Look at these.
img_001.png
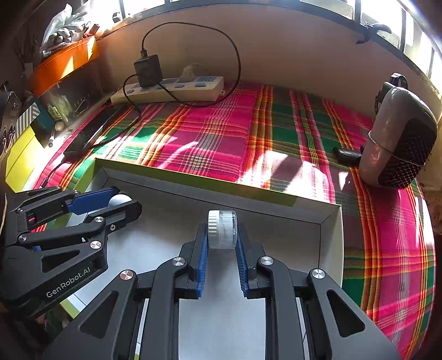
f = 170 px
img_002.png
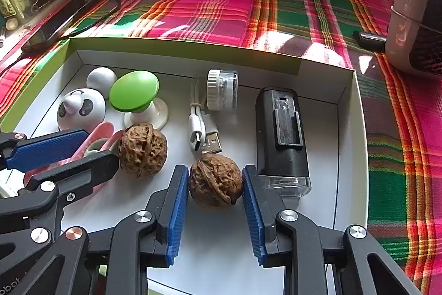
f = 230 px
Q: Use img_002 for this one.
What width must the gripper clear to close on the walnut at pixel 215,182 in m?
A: 0.03
